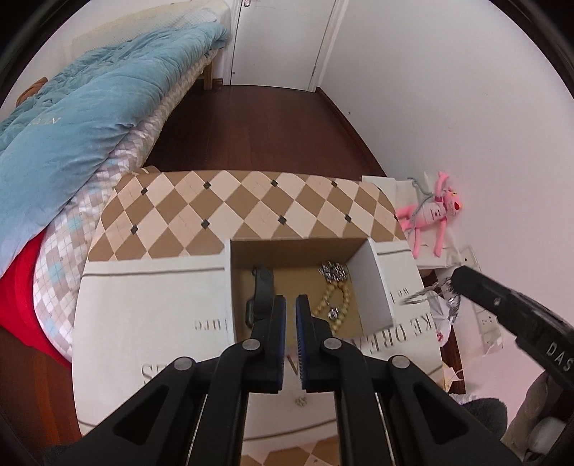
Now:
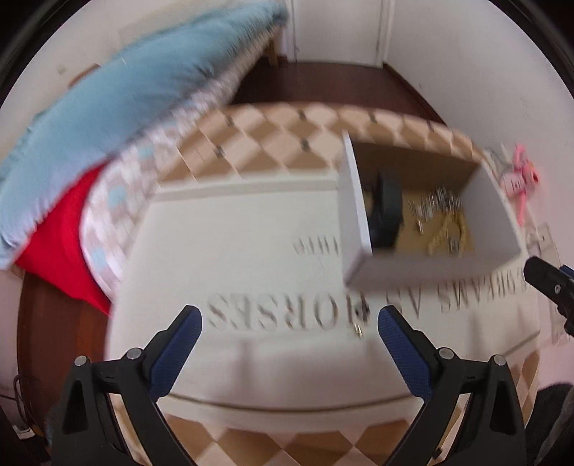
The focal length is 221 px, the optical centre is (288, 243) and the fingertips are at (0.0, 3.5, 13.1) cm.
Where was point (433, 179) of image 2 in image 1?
[317, 257]
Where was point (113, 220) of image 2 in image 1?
[56, 293]
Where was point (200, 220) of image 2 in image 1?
[122, 298]
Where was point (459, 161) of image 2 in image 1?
[343, 240]
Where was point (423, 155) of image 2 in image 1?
[300, 243]
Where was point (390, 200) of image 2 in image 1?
[260, 296]
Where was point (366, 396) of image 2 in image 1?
[262, 432]
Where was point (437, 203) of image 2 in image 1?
[323, 276]
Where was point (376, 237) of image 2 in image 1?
[251, 321]
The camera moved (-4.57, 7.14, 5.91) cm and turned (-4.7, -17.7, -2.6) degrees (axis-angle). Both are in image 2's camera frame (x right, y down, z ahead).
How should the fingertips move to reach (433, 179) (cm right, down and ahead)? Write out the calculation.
Same point in image 1: (317, 257)
Lens distortion: too large to triangulate
Estimated depth ≈ 21.2 cm
Right of the camera ≈ 17.2 cm
Down from the camera ≈ -7.6 cm
From the fingertips = (right, down, depth) - fingertips = (17.2, -7.6, 21.2) - (0.0, 3.5, 13.1) = (17.2, -11.1, 8.1) cm
Would the fingertips close on that exact spot? no
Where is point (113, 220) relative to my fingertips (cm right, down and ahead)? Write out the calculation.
Same point in image 1: (56, 293)
Lens distortion: too large to triangulate
Estimated depth ≈ 22.2 cm
Right of the camera ≈ -23.2 cm
Down from the camera ≈ -3.0 cm
From the fingertips = (right, down, depth) - fingertips = (-23.2, -3.0, 22.2) - (0.0, 3.5, 13.1) = (-23.2, -6.5, 9.1) cm
Would the fingertips close on that exact spot? no
